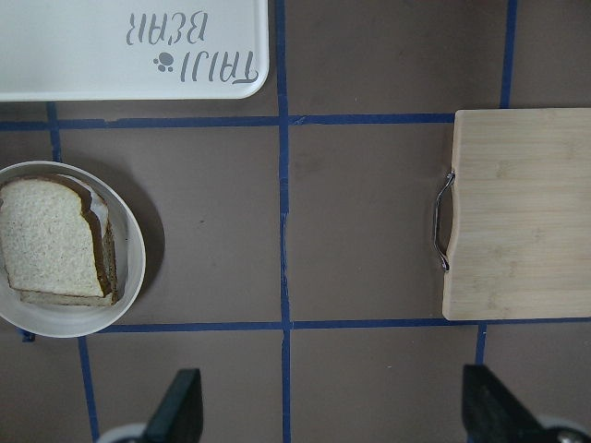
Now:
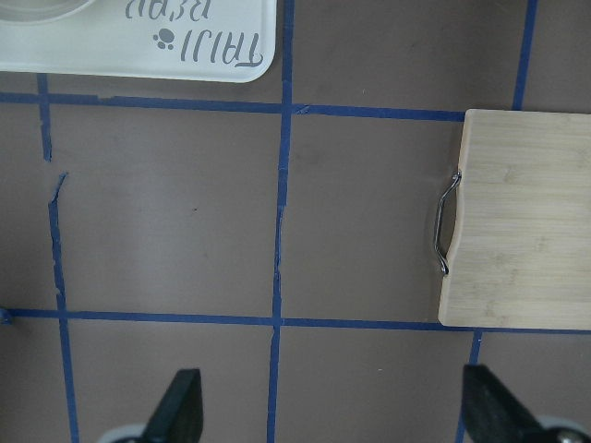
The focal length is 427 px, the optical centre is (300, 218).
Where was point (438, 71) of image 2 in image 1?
[426, 76]
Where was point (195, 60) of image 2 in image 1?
[194, 80]
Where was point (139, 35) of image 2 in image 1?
[140, 60]
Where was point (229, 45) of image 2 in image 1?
[225, 64]
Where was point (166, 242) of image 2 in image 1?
[176, 254]
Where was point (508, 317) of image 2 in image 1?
[510, 309]
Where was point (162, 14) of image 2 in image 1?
[160, 39]
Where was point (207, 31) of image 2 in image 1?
[204, 52]
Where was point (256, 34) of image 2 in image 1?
[250, 52]
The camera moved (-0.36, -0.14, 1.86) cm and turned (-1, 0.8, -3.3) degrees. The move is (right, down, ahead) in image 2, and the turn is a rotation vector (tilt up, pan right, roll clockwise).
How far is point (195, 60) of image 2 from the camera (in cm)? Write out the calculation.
In image 1: (194, 80)
Lens distortion: small
With the camera's turn undone = (194, 80) rotated by (1, -0.8, 3.3) degrees = (195, 65)
Shift in y = 65 - 60 = 5 px, too small to triangulate
Estimated depth ≈ 42.3 cm
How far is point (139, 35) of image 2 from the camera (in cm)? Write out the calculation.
In image 1: (140, 60)
Lens distortion: small
With the camera's turn undone = (140, 60) rotated by (1, -0.8, 3.3) degrees = (142, 41)
Shift in y = 41 - 35 = 6 px, too small to triangulate
Estimated depth ≈ 41.7 cm
